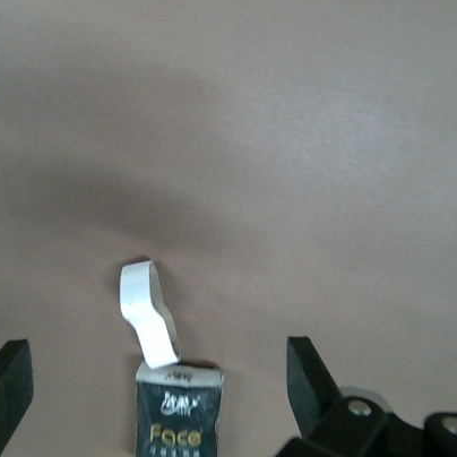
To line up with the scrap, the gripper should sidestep left.
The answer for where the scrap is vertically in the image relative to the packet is up.
